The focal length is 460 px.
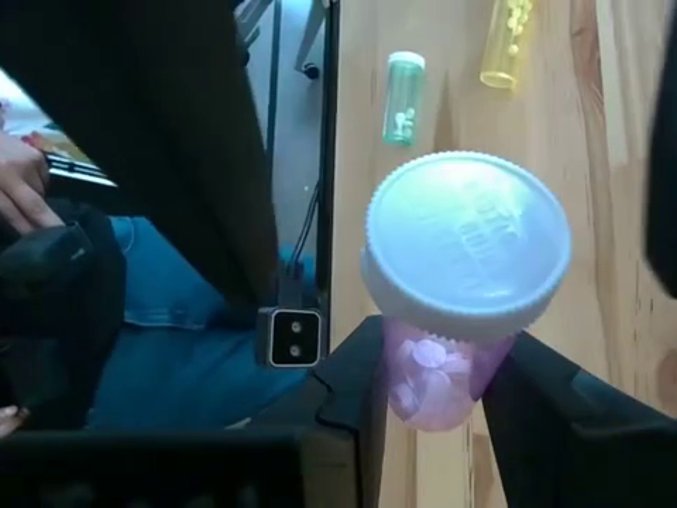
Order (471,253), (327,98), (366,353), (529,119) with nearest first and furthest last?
(471,253), (366,353), (529,119), (327,98)

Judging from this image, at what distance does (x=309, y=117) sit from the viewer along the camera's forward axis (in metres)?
1.96

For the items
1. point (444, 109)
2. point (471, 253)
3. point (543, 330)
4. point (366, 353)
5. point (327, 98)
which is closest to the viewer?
point (471, 253)

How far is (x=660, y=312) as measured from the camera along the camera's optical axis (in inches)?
7.64

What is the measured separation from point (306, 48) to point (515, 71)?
6.206ft

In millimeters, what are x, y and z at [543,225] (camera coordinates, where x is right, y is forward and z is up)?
(27, 58, 4)

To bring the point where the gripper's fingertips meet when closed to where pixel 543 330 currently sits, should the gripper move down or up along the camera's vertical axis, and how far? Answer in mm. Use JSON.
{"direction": "down", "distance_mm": 23}

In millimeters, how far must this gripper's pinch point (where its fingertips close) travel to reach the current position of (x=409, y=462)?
224

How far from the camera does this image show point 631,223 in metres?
0.21

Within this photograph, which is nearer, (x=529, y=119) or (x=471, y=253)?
(x=471, y=253)

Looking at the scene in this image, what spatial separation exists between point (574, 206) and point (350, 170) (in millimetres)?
195

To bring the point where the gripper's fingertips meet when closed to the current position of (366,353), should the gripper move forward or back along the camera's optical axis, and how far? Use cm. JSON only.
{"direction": "back", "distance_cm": 2.5}

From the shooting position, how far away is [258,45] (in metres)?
2.41

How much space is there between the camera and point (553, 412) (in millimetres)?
60

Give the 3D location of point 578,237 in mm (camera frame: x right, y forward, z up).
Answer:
(127, 228, 9)

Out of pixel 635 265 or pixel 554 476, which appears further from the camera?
pixel 635 265

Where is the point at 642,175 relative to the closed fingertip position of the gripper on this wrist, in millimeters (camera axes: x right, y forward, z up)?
(126, 101, 57)

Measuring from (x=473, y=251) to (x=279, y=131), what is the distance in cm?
217.2

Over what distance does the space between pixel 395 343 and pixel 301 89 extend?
6.890 ft

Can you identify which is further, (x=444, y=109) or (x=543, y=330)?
(x=444, y=109)

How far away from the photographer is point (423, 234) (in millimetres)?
60

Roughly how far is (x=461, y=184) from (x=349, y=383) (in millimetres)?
35

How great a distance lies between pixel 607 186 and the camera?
0.722ft

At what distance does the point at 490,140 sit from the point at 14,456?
0.28 m

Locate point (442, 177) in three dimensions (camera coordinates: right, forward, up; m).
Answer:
(0.015, 0.064, 0.011)

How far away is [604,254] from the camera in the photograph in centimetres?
21.7

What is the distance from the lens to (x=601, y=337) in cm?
21.3
